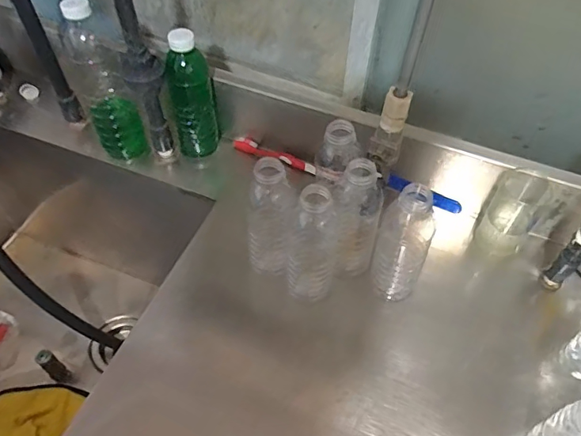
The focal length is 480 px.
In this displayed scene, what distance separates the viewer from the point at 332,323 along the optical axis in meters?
0.570

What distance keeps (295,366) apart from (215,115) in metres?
0.378

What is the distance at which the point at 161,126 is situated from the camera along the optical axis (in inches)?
27.18

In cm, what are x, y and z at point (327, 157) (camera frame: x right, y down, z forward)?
(4.1, -6.5, 53.6)

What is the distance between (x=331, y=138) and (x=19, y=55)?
0.571 meters

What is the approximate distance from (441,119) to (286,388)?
423 millimetres

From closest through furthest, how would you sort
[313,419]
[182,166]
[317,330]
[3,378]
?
1. [313,419]
2. [317,330]
3. [182,166]
4. [3,378]

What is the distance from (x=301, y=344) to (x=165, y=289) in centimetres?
17.7

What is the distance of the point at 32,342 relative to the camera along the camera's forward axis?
93.6cm

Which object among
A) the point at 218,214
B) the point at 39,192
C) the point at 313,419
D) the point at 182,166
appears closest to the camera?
the point at 313,419

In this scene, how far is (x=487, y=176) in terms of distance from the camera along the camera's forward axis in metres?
0.705

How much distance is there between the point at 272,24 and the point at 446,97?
282mm

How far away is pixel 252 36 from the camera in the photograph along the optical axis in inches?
30.83

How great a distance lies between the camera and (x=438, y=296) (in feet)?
2.491

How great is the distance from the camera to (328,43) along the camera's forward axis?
2.405ft

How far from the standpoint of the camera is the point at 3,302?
0.990 meters

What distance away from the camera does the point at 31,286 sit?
0.847 metres

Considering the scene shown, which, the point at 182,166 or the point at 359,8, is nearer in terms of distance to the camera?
the point at 359,8

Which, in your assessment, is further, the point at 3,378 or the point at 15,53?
the point at 3,378

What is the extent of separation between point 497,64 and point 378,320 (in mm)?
376

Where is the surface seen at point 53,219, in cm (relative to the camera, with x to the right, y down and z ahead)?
(-53.3, 0.7, 111.9)

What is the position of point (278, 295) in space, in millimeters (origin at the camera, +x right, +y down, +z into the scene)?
(-14, 96, 588)

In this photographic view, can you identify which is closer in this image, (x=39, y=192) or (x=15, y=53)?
(x=15, y=53)
